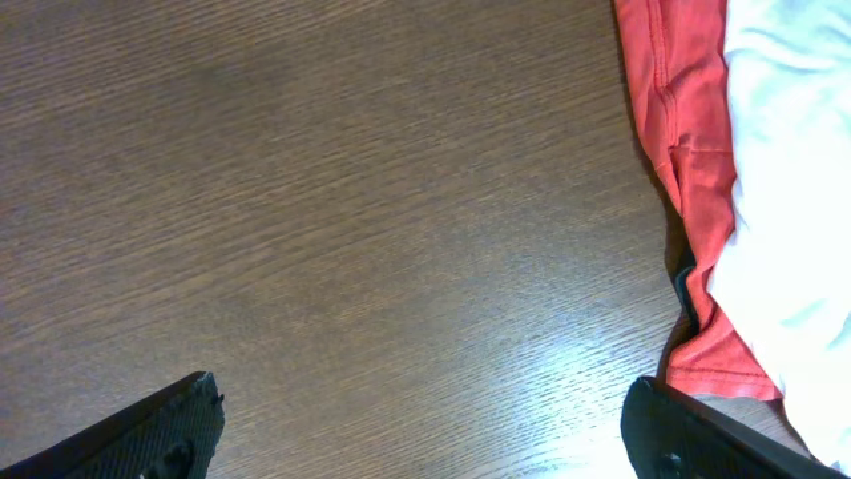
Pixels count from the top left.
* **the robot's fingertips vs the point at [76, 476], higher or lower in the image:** higher
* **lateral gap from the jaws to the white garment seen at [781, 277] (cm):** right by 19.4
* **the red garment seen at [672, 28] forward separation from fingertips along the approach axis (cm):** 17.8
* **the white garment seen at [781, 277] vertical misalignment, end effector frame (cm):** down by 4.5
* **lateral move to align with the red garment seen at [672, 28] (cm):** right by 13.0
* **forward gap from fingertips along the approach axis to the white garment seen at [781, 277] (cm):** 13.2
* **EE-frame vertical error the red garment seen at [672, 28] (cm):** up by 7.8
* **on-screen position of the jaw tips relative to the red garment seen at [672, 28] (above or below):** below
